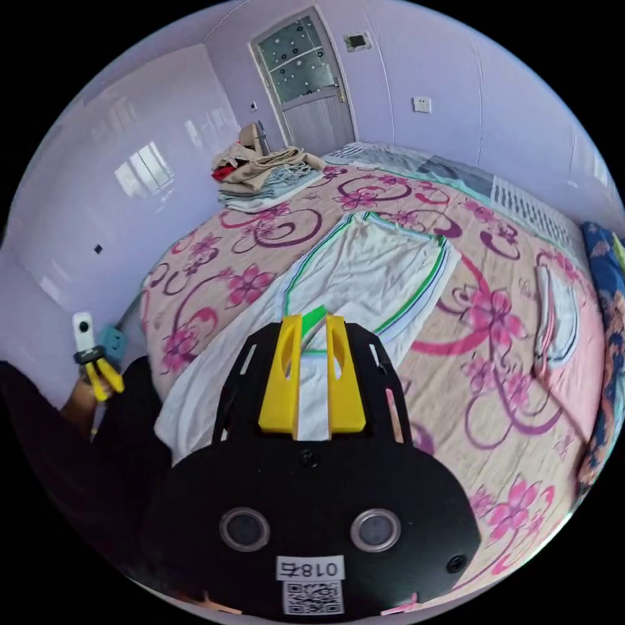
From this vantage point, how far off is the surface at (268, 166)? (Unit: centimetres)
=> 45.7 cm
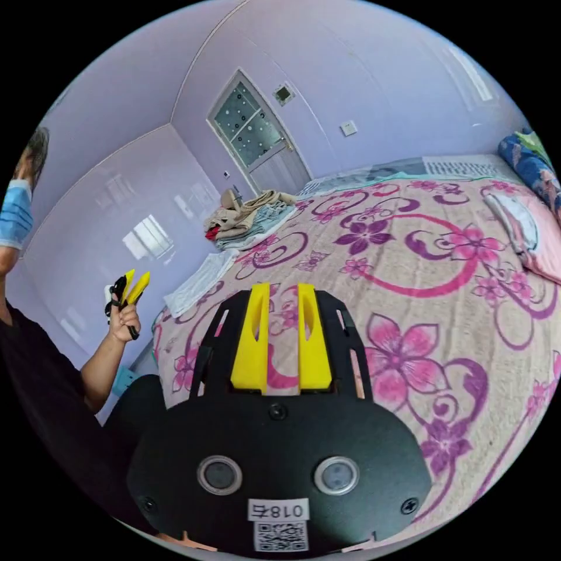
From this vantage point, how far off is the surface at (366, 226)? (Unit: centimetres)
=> 38.7 cm
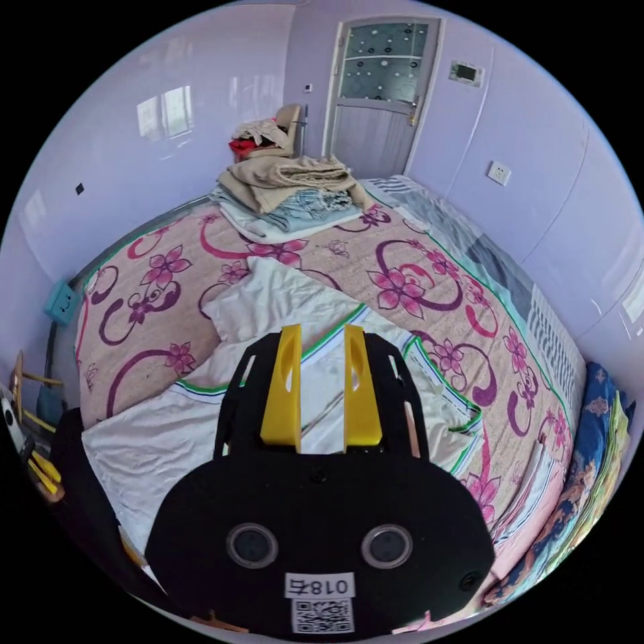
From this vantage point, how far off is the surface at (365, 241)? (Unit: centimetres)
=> 45.4 cm
